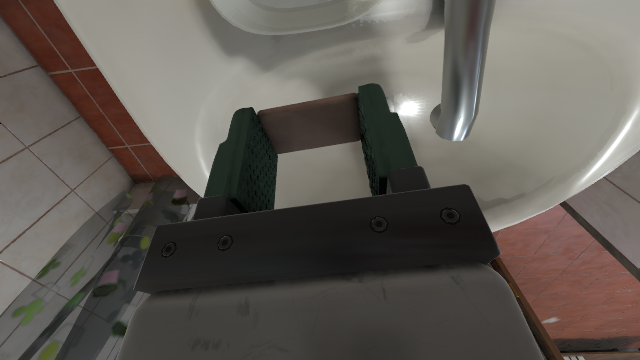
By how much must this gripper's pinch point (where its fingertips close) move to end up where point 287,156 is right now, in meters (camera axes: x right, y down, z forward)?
(-0.040, -0.003, 0.198)

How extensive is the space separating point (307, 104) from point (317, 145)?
0.088 ft

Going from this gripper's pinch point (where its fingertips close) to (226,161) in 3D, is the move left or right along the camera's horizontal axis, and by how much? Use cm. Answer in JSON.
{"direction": "left", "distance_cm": 3.3}

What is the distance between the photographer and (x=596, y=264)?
181.6 cm

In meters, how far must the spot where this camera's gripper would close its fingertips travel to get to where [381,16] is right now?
0.10

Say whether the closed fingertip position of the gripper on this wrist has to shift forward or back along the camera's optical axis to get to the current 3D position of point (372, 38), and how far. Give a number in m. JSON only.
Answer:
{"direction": "forward", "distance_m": 0.051}

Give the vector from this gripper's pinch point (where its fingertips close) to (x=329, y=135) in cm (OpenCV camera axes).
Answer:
(0.9, 0.5, 0.1)

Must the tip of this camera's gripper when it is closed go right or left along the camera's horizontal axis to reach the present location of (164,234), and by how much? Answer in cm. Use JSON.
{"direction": "left", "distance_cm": 4.4}

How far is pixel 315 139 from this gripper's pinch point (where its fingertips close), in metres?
0.008

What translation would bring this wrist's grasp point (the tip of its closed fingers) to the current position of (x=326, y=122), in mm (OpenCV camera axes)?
(7, 0, -6)

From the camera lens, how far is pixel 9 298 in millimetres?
744

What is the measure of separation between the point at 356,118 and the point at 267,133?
0.05 m

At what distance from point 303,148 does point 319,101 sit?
0.03 metres

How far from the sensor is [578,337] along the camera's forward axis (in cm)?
283.9

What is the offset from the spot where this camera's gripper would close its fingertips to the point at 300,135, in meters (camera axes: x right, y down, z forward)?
(-0.006, 0.005, 0.000)

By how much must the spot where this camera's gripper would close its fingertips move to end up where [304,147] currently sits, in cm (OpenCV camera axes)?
(-0.5, 1.1, 0.8)

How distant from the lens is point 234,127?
0.355ft

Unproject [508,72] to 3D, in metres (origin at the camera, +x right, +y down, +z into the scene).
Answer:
(0.195, -0.111, 0.249)

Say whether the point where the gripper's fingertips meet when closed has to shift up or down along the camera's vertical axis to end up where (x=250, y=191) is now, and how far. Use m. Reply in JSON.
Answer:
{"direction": "down", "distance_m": 0.034}

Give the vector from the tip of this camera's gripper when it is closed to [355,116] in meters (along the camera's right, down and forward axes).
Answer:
(0.022, -0.003, -0.009)
